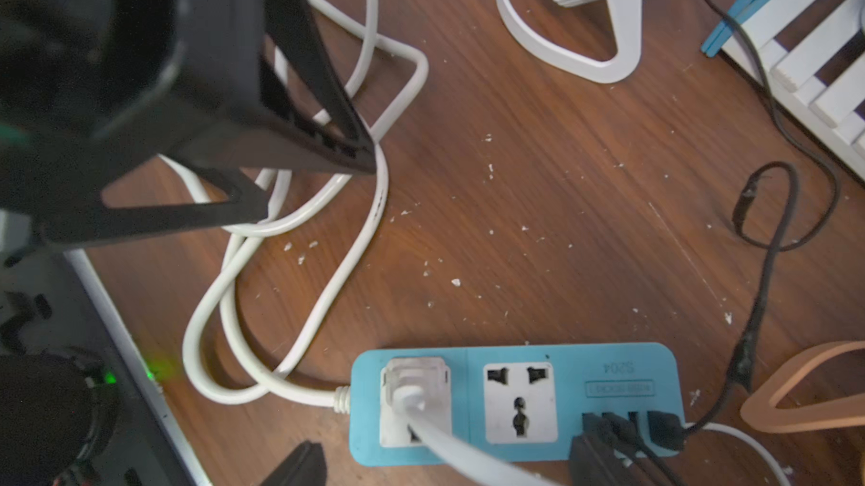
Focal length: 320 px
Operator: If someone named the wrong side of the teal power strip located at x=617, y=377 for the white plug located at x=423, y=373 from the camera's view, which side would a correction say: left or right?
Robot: left
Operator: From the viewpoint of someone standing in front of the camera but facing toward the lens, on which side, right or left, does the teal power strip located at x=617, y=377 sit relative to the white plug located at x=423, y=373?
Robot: left
